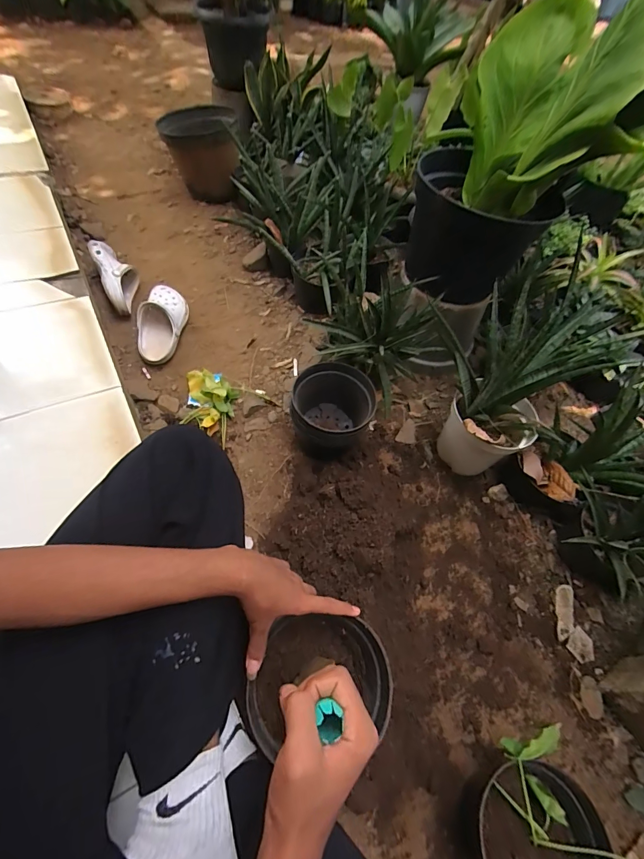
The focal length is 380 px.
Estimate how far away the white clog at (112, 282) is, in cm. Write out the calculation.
Opposite edges: (96, 240), (127, 316)
Actual span ≈ 24.3 cm
Span in pixels = √((127 − 96)² + (316 − 240)²) = 82 px
Depth = focal length × actual span ÷ span in pixels = 380 × 24.3 ÷ 82 = 112.6 cm
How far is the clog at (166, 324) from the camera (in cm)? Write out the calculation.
Opposite edges: (174, 289), (144, 361)
Actual span ≈ 22.1 cm
Span in pixels = √((174 − 144)² + (361 − 289)²) = 78 px
Depth = focal length × actual span ÷ span in pixels = 380 × 22.1 ÷ 78 = 107.7 cm
